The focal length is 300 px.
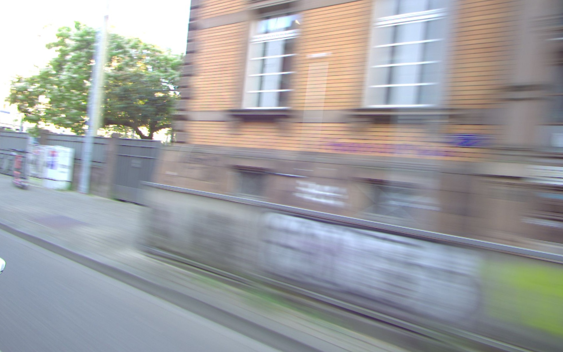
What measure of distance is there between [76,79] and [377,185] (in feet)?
66.0

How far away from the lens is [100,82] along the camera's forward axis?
10.9 m

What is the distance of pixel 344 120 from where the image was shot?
19.6 ft

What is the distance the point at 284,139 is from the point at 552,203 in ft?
15.9

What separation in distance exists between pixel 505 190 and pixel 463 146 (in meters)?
0.97

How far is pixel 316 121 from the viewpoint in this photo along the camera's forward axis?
6.25 metres

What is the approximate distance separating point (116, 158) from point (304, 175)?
6.32 meters

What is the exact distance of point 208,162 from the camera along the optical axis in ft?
24.1

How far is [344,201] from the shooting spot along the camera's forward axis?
5.65 metres

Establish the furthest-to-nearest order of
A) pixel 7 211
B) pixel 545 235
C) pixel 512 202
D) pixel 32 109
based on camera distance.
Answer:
pixel 32 109 → pixel 7 211 → pixel 545 235 → pixel 512 202

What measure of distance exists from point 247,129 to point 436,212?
14.2ft

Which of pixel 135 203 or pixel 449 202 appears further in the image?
pixel 135 203

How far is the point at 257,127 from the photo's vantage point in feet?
22.8

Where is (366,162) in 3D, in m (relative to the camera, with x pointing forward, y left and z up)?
(5.57, -1.59, 0.24)

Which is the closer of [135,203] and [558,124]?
[558,124]

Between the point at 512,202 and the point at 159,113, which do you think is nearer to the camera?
the point at 512,202

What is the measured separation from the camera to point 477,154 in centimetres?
486

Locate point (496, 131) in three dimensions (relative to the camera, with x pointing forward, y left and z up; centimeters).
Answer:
(475, -343, 68)

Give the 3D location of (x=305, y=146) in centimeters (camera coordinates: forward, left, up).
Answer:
(633, -51, 59)

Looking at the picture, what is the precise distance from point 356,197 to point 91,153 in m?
8.88

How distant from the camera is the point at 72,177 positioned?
1026cm

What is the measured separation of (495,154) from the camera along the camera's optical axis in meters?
4.38

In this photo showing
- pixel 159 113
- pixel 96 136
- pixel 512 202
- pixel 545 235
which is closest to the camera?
pixel 512 202
